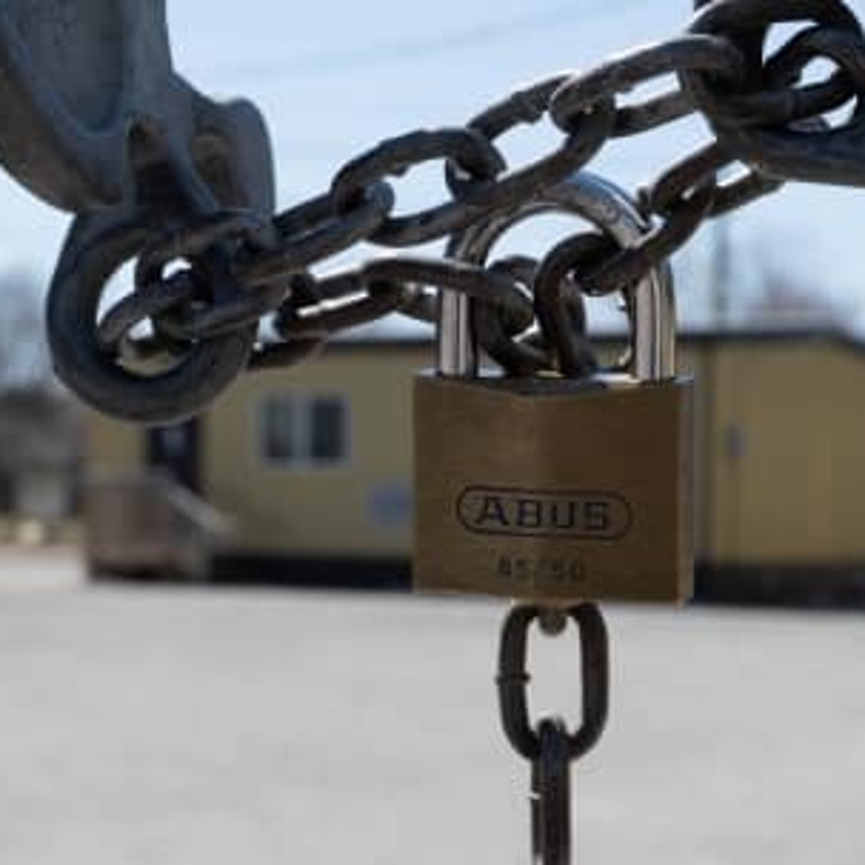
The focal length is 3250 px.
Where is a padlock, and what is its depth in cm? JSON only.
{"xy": [558, 449], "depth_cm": 58.3}
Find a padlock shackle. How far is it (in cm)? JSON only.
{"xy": [609, 224], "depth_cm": 58.0}
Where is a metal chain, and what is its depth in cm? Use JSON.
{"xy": [552, 732], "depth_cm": 57.6}
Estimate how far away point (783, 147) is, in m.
0.53
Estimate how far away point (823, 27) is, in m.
0.54
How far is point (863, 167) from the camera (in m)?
0.52
